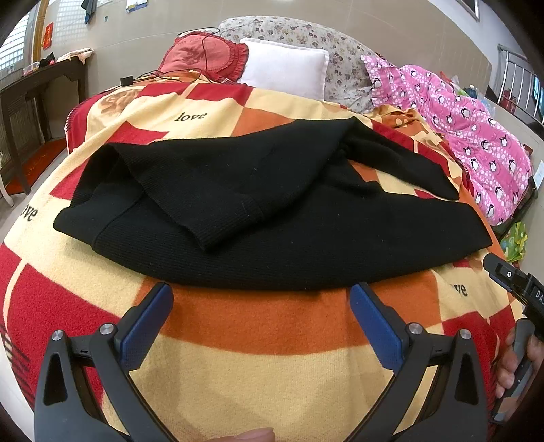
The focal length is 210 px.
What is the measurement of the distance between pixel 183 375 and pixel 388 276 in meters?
0.155

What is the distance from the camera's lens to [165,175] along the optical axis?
150mm

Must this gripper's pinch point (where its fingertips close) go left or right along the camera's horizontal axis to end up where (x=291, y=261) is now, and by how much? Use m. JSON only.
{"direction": "right", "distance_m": 0.020}

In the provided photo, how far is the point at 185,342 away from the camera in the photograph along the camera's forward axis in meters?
0.096

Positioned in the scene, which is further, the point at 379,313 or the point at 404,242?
the point at 404,242

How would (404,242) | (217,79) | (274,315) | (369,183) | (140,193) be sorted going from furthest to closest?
(217,79)
(369,183)
(404,242)
(140,193)
(274,315)

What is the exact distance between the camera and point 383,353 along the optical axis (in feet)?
0.214

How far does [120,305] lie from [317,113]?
14.80 inches

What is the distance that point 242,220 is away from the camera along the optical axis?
0.442ft

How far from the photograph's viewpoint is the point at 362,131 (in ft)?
0.940

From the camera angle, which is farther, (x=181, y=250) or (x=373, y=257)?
(x=373, y=257)

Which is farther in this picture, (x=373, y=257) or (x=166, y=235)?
(x=373, y=257)

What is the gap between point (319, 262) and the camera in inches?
5.29

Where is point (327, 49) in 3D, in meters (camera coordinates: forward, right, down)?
(0.708, 0.319, -0.830)

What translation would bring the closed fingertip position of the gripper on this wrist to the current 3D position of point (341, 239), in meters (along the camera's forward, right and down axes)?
(0.022, 0.062, -0.021)

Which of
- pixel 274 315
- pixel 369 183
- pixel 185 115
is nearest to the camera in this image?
pixel 274 315

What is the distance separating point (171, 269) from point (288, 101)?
1.112ft

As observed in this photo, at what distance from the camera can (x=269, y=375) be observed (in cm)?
9.0

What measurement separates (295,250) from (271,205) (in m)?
0.037

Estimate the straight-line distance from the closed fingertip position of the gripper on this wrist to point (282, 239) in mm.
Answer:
30

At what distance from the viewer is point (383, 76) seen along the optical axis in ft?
2.324

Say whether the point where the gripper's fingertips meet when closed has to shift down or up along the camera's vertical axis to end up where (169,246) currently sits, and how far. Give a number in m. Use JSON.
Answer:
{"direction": "up", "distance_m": 0.020}

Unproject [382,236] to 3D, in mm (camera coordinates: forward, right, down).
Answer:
(164, 108, 13)

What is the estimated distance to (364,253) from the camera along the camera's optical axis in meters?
0.147

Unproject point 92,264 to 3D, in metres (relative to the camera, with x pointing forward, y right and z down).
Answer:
(0.112, -0.122, 0.030)

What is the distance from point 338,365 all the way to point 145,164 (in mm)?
198

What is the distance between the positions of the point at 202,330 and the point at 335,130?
10.39 inches
